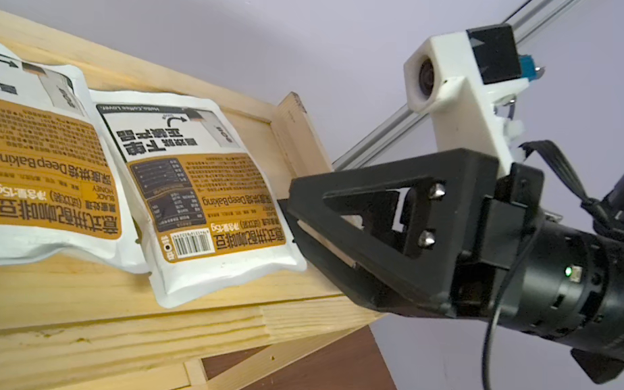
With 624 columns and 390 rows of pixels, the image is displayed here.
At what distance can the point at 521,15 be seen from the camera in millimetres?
730

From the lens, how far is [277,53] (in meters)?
0.575

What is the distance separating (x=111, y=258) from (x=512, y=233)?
16.5 centimetres

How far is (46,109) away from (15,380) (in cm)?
10.2

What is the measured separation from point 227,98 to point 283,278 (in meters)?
0.137

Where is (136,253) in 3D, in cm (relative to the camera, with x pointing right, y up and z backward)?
(-7.2, -2.3, -17.5)

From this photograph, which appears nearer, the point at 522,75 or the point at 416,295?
the point at 416,295

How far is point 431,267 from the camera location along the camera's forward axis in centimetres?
20.9

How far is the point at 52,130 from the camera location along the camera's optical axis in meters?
0.169

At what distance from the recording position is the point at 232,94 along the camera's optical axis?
1.126 ft

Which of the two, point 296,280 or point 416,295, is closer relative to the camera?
point 416,295

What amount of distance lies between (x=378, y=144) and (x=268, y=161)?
50.9cm

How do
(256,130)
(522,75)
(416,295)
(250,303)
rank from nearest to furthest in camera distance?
(416,295) < (250,303) < (522,75) < (256,130)

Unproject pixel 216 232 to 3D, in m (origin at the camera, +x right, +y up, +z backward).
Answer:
(-0.046, -0.017, -0.212)

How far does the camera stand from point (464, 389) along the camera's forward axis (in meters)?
0.706

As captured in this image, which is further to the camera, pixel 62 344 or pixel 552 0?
pixel 552 0

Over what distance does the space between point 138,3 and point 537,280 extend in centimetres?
39.0

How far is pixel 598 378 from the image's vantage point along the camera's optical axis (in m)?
0.255

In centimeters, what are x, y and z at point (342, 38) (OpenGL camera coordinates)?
(2.7, 17.4, -60.8)

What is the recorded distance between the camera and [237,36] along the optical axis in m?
0.524

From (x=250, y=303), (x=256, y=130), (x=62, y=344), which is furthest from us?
(x=256, y=130)

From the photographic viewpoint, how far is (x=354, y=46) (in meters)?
0.631

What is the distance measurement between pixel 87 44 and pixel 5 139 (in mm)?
116
